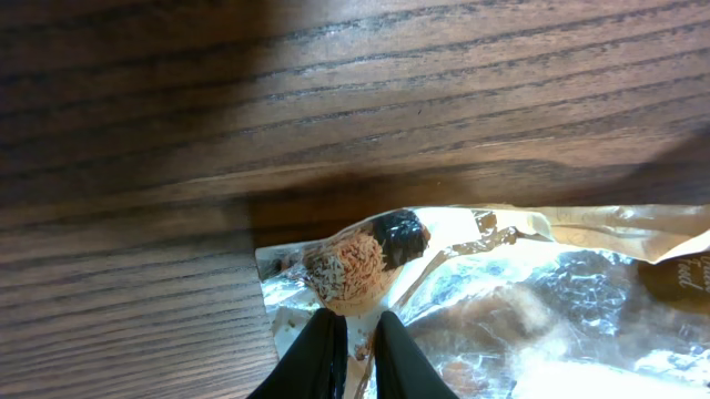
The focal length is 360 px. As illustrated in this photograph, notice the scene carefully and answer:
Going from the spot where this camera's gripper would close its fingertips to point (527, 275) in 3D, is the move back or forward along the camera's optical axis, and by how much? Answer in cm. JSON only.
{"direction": "forward", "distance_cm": 2.2}

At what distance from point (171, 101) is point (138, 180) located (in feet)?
0.059

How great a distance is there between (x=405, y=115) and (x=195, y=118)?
1.66 inches

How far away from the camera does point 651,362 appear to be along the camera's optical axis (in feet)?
0.471

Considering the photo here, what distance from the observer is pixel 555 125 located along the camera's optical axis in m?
0.092

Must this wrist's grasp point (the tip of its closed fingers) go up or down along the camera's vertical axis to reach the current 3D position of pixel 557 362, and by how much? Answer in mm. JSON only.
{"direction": "down", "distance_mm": 29}

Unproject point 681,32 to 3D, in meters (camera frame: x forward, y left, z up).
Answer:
(0.086, -0.079, 0.041)

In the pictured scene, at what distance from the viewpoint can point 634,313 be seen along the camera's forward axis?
0.133 meters

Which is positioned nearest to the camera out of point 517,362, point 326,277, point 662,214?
point 326,277

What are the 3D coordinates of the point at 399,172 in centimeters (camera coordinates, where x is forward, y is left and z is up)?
(8.7, -1.1, 0.7)

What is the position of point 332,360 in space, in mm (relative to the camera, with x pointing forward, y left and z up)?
(78, 5, -35)

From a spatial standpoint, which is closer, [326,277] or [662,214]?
[326,277]

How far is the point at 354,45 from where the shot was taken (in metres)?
0.066

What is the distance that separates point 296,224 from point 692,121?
12.1 centimetres

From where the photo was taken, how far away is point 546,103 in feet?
0.286

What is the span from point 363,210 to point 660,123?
0.091 metres

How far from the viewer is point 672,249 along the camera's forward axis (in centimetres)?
11.3

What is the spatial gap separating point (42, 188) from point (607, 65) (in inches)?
4.86

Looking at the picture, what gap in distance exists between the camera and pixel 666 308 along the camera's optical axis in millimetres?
132

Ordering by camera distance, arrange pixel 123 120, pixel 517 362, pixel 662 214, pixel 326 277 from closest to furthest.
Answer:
1. pixel 123 120
2. pixel 326 277
3. pixel 662 214
4. pixel 517 362

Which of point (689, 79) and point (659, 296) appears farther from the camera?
point (659, 296)

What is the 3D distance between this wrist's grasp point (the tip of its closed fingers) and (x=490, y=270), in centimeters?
4.8

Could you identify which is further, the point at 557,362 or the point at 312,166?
the point at 557,362

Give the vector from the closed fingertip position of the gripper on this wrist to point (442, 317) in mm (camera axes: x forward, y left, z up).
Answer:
(23, -29, -5)

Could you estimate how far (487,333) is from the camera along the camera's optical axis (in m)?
0.125

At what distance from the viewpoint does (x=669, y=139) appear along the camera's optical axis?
0.109 m
